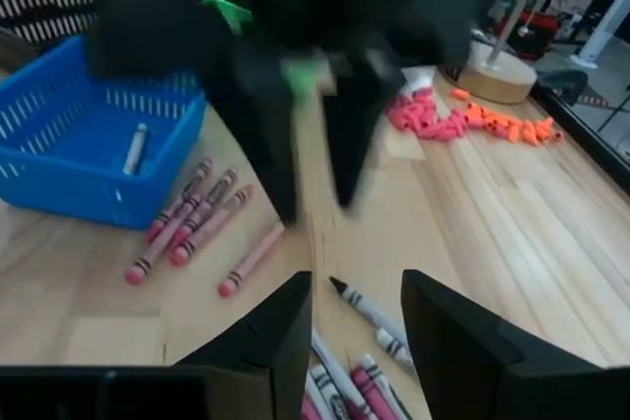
[request] In a copy of this image mirrored left-to-right, is the grey crayon @ (x=353, y=297) to the right or left of the pink crayon @ (x=203, y=169)?
[reply] left
[request] If a laser pointer held at the grey crayon @ (x=353, y=297) put its dot on the pink crayon @ (x=203, y=169), in which direction across the image was it shining, right or left?
[reply] left
